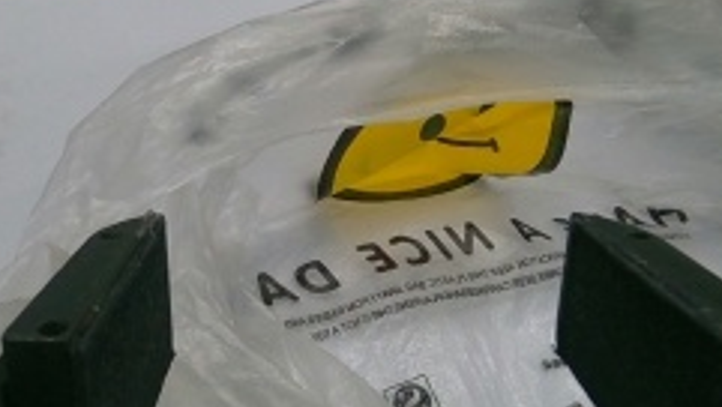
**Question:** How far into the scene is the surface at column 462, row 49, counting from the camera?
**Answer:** From the lens, the surface at column 462, row 49 is about 208 mm away.

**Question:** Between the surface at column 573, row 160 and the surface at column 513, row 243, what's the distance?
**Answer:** Straight-line distance, the surface at column 573, row 160 to the surface at column 513, row 243: 53 mm.

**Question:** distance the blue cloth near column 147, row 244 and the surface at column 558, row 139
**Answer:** I can't find the blue cloth in this picture.

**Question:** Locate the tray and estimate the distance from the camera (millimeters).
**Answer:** I can't spot any tray.

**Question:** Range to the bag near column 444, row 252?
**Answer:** Judging by eye, the bag near column 444, row 252 is 249 mm from the camera.

